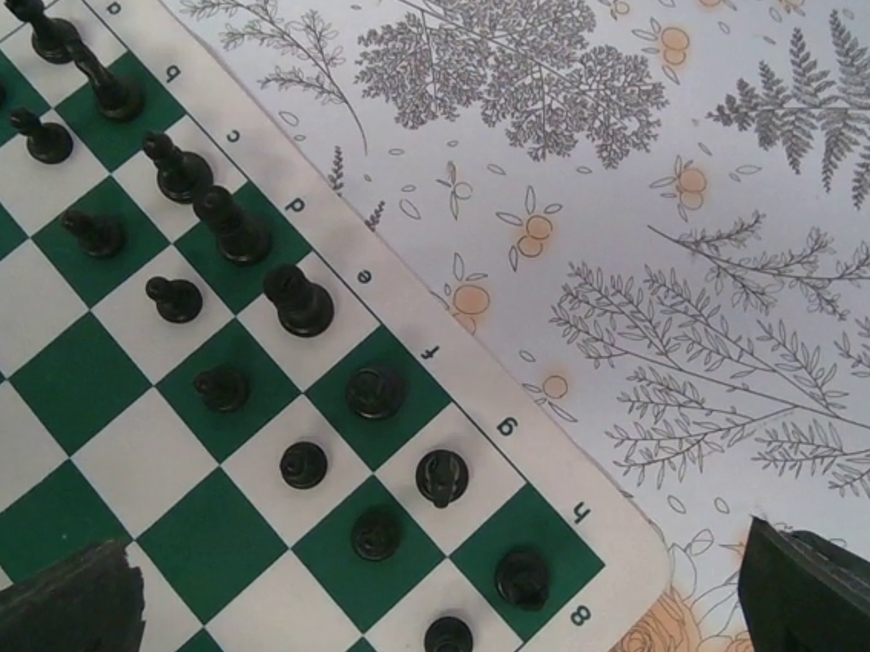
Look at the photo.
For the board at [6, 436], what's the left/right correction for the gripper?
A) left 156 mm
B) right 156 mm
A
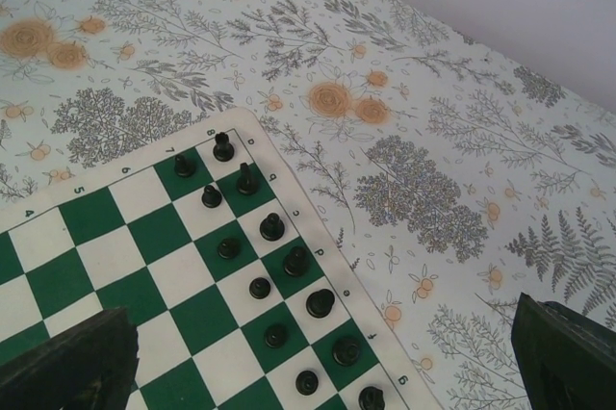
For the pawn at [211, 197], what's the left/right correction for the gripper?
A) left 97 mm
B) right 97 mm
A
